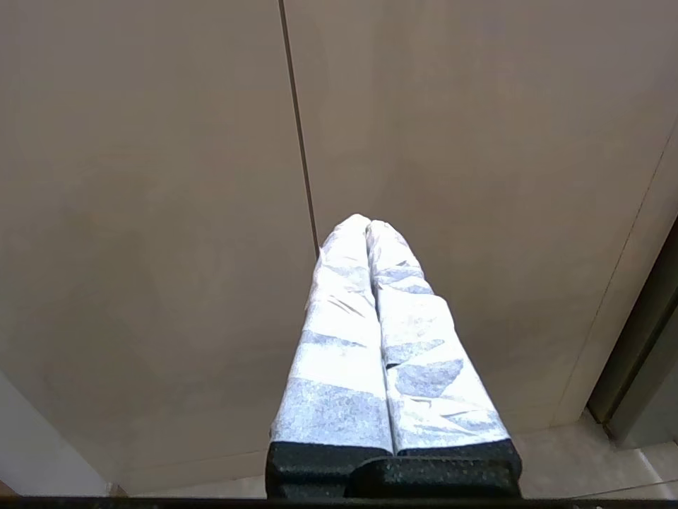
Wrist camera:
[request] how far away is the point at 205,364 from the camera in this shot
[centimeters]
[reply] 75.2 centimeters
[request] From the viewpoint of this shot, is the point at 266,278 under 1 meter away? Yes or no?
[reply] Yes
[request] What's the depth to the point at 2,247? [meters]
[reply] 0.554 meters
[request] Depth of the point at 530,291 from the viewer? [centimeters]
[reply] 75.1 centimeters
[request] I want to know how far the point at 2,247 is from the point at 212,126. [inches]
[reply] 12.3 inches
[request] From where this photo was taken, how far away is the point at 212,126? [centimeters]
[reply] 50.1 centimeters
